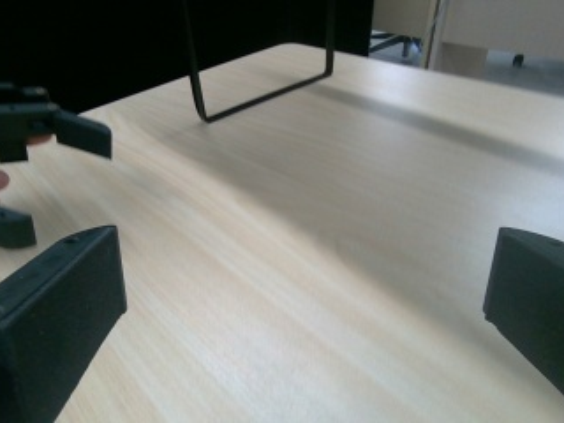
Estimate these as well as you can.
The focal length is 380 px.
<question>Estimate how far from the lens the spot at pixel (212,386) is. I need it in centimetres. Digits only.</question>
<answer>16.8</answer>
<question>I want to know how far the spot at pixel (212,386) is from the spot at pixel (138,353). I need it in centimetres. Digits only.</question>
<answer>4.2</answer>
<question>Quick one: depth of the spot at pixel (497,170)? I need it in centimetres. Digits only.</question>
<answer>28.8</answer>
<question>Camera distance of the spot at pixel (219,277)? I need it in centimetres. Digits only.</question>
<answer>21.8</answer>
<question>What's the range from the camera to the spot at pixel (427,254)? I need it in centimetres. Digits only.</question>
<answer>22.5</answer>
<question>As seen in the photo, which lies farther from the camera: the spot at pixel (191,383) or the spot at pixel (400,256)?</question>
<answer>spot at pixel (400,256)</answer>
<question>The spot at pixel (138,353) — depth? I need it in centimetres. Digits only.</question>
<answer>18.3</answer>
